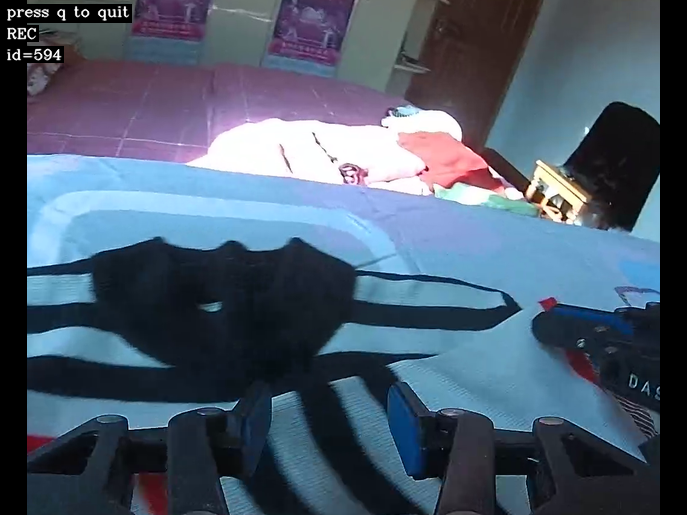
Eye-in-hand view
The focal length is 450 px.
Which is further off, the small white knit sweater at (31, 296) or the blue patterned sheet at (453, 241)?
the blue patterned sheet
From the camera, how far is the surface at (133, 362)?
about 17.9cm
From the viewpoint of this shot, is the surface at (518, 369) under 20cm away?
no
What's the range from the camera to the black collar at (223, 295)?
about 22.9cm
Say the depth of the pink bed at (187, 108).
about 129.5cm
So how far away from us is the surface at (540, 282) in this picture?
about 36.0cm
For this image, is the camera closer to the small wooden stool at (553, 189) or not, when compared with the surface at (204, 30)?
no
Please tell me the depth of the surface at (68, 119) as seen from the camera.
about 104.8cm
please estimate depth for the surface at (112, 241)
about 23.9cm
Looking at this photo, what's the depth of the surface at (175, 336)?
about 19.8cm
